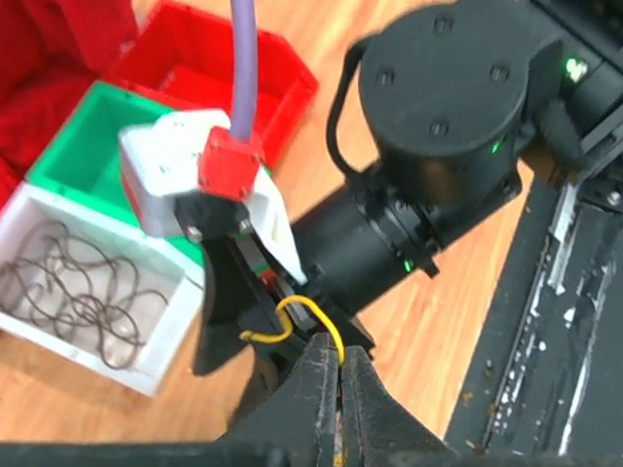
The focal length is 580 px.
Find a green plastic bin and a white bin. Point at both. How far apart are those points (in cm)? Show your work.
Green plastic bin: pixel (75, 169), depth ≈ 54.8 cm
White bin: pixel (168, 269), depth ≈ 53.2 cm
Offset across the image ≈ 13.5 cm
Depth offset = 54.8 − 53.2 = 1.6 cm
Distance = √(offset across the image² + depth offset²) = √(13.5² + 1.6²) = 13.6 cm
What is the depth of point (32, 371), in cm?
52.5
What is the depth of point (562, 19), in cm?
25.6
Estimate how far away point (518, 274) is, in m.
0.58
